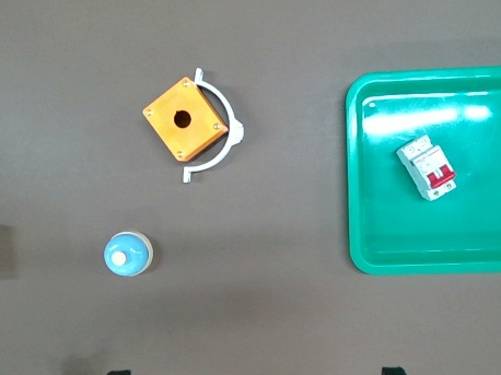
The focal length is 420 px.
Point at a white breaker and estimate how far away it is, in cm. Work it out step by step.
Position in the image: (424, 160)
Endpoints: (413, 141), (444, 194)
Apparent size = √((444 - 413)² + (194 - 141)²) = 61 px
Actual size ≈ 7.6 cm
Depth = focal length × actual size / apparent size = 420 × 7.6 / 61 = 52.3 cm
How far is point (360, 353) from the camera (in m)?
0.61
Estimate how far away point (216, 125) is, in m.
0.51
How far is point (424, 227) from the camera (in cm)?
57.3
